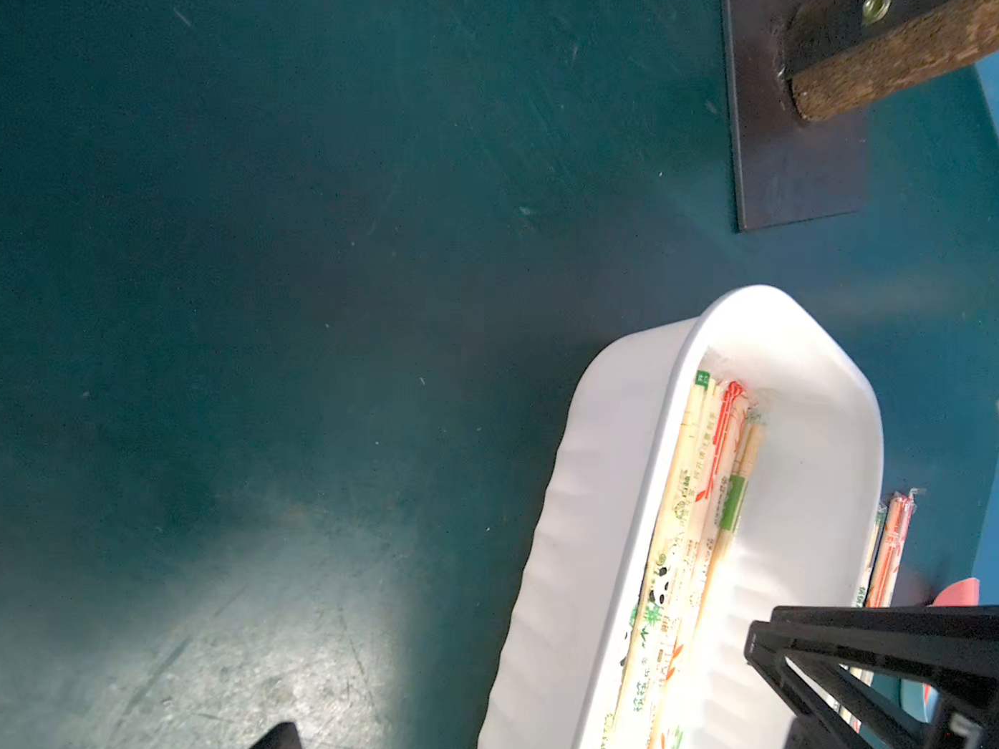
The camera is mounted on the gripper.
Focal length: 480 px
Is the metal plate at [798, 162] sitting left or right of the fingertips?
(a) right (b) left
a
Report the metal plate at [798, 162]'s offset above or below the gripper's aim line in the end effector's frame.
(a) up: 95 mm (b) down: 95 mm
a
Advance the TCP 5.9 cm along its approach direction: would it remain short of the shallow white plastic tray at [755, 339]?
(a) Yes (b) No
a
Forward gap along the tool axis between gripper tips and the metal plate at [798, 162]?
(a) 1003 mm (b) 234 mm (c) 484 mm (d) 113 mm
b
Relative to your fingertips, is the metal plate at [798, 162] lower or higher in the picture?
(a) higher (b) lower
a
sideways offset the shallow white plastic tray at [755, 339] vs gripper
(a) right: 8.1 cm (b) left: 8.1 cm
a
